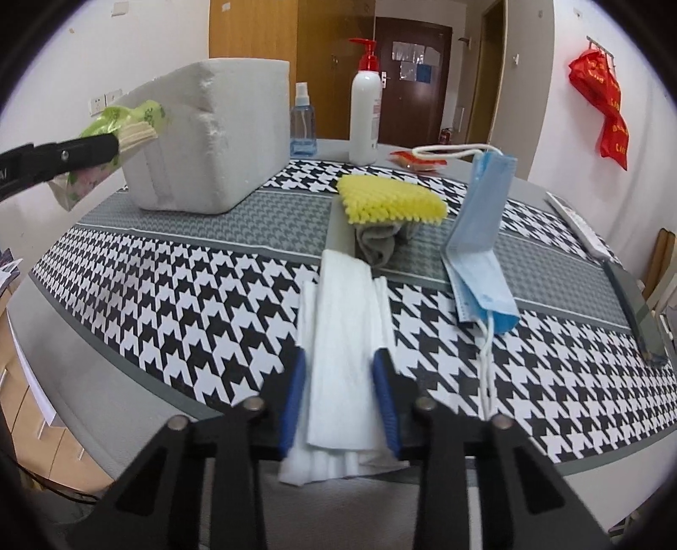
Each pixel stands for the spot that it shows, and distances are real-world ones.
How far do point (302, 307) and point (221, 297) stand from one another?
0.058 metres

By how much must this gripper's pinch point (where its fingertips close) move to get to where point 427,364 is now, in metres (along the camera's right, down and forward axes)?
(0.048, 0.005, 0.003)

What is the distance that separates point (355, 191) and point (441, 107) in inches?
150.02

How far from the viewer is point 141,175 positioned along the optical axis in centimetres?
22.1

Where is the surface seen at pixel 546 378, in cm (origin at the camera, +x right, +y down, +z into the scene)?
(13.4, 5.8, 11.9)

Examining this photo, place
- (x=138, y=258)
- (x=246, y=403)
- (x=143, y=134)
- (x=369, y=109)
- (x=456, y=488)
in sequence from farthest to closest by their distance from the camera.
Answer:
(x=369, y=109), (x=138, y=258), (x=143, y=134), (x=246, y=403), (x=456, y=488)

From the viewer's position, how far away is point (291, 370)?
0.099 metres

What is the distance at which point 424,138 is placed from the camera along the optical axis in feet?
10.285

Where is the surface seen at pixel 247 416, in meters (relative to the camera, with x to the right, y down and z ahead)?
(-0.028, 0.039, 0.069)

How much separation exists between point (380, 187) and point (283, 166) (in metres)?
0.217

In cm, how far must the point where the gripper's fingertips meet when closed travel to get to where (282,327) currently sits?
4.1

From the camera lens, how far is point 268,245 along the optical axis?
0.204 m

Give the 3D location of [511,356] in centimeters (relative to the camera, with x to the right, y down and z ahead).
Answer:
(10.9, 4.3, 13.3)

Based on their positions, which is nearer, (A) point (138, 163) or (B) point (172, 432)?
(B) point (172, 432)

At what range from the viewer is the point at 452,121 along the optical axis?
2.823 m

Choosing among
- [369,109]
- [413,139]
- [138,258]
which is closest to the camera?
[138,258]

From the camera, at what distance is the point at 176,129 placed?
0.175 metres

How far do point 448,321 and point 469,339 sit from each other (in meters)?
0.019

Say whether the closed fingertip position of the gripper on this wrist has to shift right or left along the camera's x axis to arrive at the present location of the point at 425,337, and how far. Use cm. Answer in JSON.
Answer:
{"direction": "right", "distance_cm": 5.0}

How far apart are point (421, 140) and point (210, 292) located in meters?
3.902

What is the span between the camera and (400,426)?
0.234ft

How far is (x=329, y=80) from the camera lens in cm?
145.7

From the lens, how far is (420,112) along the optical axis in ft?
9.474

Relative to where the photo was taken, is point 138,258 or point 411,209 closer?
point 411,209

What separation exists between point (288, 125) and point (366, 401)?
352mm

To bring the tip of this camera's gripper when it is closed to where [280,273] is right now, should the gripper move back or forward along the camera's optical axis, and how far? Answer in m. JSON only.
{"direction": "forward", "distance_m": 0.051}

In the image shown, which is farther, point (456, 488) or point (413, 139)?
point (413, 139)
